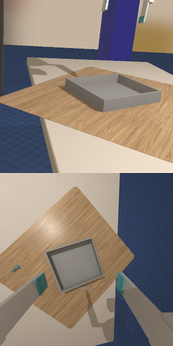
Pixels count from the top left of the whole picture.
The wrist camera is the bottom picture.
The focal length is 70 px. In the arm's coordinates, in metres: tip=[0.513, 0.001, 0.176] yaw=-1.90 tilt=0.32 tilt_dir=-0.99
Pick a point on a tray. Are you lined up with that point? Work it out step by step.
Tray: pixel (74, 264)
Where the gripper would land: (76, 262)
Offset right in the picture ~ -0.007 m
Offset up in the picture ~ -0.008 m
Picture right, in the arm's axes = (cos(yaw), sin(yaw)) = (cos(-1.90), sin(-1.90)) = (-0.323, -0.946)
Picture up, in the arm's axes = (-sin(yaw), cos(yaw)) = (0.946, -0.323)
Move = offset right * picture right + offset up * picture up = -0.007 * (-0.323, -0.946) + (-0.008) * (0.946, -0.323) = (-0.005, 0.009) m
New position = tip + move = (0.513, 0.001) + (-0.005, 0.009) = (0.508, 0.010) m
Distance to move = sqrt((-0.005)**2 + 0.009**2) = 0.010 m
Lined up (within 0.02 m)? 0.010 < 0.02, so yes
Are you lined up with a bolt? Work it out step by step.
Bolt: pixel (16, 267)
Where the gripper would land: (76, 262)
Offset right in the picture ~ -0.220 m
Offset up in the picture ~ -0.009 m
Picture right, in the arm's axes = (cos(yaw), sin(yaw)) = (cos(-1.90), sin(-1.90)) = (-0.323, -0.946)
Picture up, in the arm's axes = (-sin(yaw), cos(yaw)) = (0.946, -0.323)
Move = offset right * picture right + offset up * picture up = -0.220 * (-0.323, -0.946) + (-0.009) * (0.946, -0.323) = (0.063, 0.211) m
New position = tip + move = (0.513, 0.001) + (0.063, 0.211) = (0.576, 0.212) m
Distance to move = sqrt(0.063**2 + 0.211**2) = 0.220 m
Lined up (within 0.02 m)? 0.220 >= 0.02, so no
